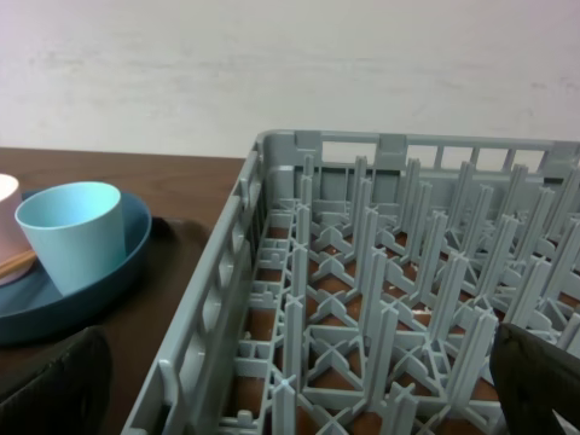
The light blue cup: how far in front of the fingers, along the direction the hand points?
around 18.2 cm

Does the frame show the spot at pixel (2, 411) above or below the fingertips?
below

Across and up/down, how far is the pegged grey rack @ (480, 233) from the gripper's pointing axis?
right 18.4 cm, then down 10.5 cm

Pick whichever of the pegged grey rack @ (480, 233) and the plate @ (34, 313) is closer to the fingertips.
the plate

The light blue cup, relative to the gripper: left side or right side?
left

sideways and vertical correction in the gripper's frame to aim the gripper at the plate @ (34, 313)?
left 18.3 cm, then down 10.5 cm

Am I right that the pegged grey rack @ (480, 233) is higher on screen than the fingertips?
yes

